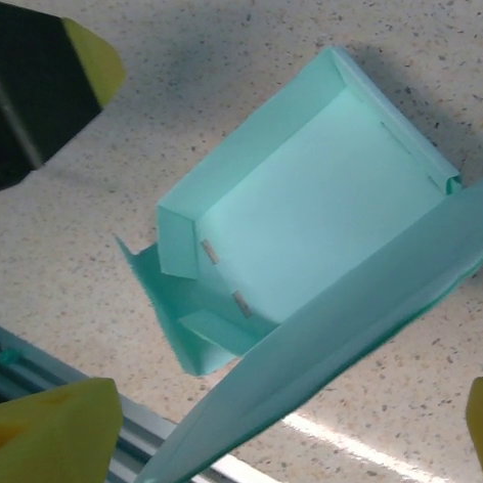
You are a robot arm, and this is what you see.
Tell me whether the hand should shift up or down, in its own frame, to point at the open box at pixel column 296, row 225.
Go down.
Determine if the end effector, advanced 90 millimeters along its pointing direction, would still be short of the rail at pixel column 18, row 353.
Yes.
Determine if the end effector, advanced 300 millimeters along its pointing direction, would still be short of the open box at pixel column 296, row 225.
No.
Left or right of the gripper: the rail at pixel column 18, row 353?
Confirmed: left.
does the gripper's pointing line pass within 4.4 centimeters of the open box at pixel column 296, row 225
Yes.
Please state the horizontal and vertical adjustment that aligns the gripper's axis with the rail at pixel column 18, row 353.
Go 236 millimeters left and 161 millimeters down.
